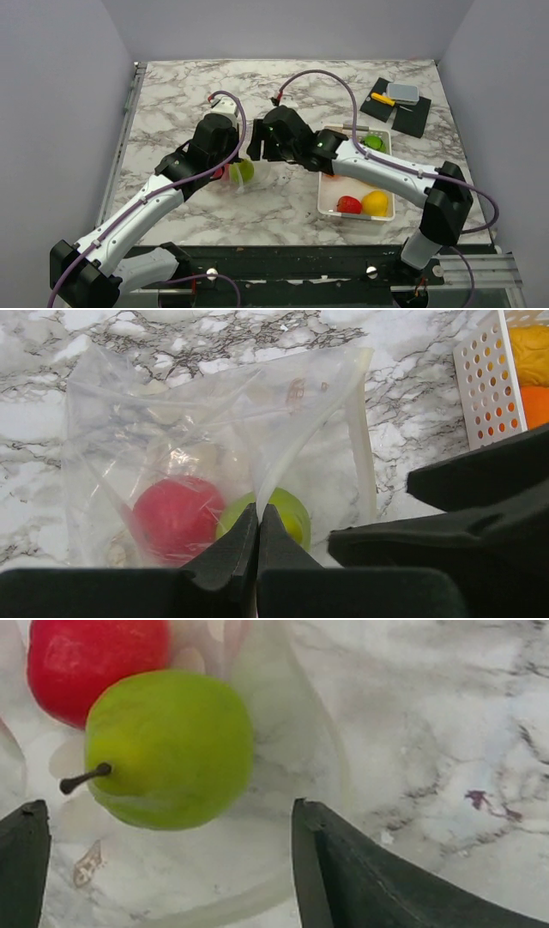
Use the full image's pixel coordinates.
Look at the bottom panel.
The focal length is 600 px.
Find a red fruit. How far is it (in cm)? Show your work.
Pixel: (93, 649)
Endpoints: (28, 673), (169, 649)
Apparent span = √((169 − 28)² + (673 − 649)²) = 143 px
Real span ≈ 6.8 cm
Depth = focal length × real span ÷ apparent span = 600 × 6.8 ÷ 143 = 28.5 cm
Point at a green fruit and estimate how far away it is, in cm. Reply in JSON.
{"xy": [169, 749], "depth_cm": 22.2}
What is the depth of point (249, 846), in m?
0.325
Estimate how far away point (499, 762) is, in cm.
27.1
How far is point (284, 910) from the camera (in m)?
0.318
